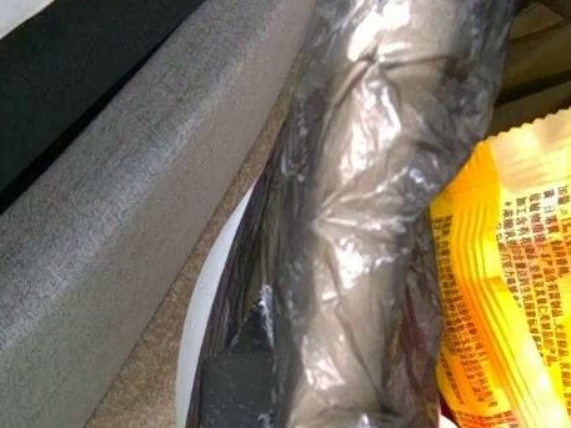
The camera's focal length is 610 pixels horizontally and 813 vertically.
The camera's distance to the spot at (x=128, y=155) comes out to 38.7 centimetres.
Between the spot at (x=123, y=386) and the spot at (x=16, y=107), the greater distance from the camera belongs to the spot at (x=123, y=386).
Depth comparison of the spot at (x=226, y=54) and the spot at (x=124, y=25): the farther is the spot at (x=226, y=54).
